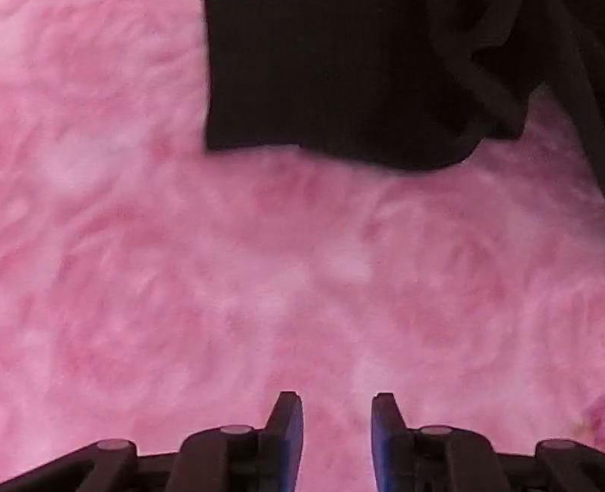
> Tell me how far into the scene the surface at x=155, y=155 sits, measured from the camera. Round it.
29 cm
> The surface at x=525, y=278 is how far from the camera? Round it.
29 cm
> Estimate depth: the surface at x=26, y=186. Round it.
28 cm
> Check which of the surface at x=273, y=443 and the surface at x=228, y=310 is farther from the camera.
the surface at x=228, y=310
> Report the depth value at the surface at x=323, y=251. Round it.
28 cm
